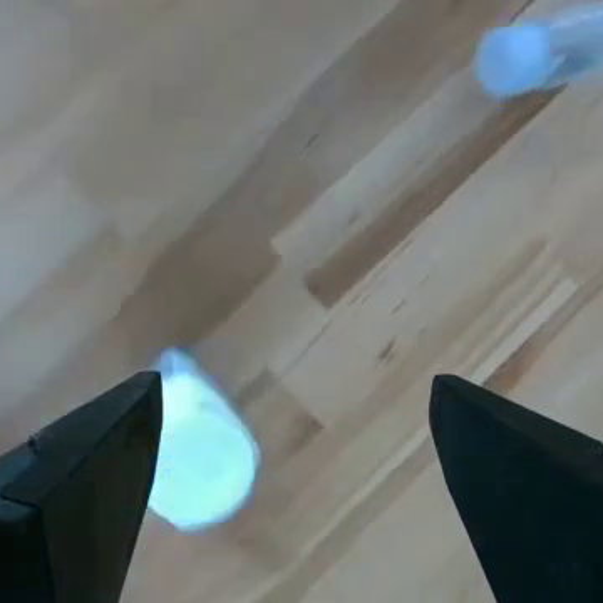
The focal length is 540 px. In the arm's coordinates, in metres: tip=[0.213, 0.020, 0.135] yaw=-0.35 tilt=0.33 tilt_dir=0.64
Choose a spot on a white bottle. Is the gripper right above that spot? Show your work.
White bottle: pixel (535, 56)
Where the gripper would land: (220, 323)
Offset right in the picture ~ 0.141 m
Offset up in the picture ~ 0.124 m
Picture right, in the arm's axes = (cos(yaw), sin(yaw)) = (cos(-0.35), sin(-0.35)) = (0.939, -0.343)
Picture up, in the arm's axes = (-sin(yaw), cos(yaw)) = (0.343, 0.939)
Move = offset right * picture right + offset up * picture up = 0.141 * (0.939, -0.343) + 0.124 * (0.343, 0.939) = (0.175, 0.068) m
New position = tip + move = (0.213, 0.020) + (0.175, 0.068) = (0.388, 0.088) m
Distance to move = sqrt(0.175**2 + 0.068**2) = 0.188 m
Lined up (within 0.02 m)? 0.188 >= 0.02, so no
